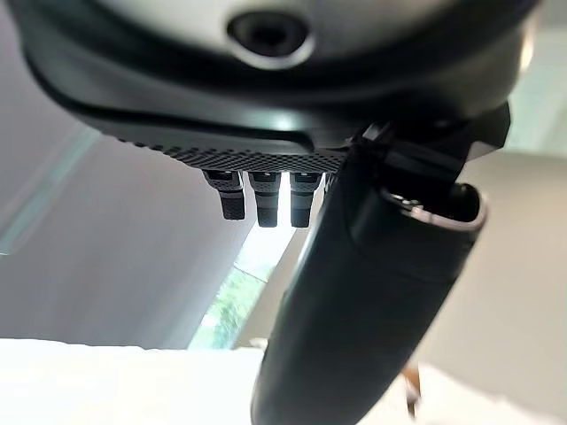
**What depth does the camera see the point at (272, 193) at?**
Along the camera's viewing axis, the point at (272, 193) is 15.3 centimeters out.

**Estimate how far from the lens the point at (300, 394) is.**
In camera coordinates, the point at (300, 394) has a depth of 9.0 centimeters.

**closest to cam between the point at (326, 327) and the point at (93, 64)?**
Of the point at (93, 64) and the point at (326, 327), the one nearer the lens is the point at (93, 64).

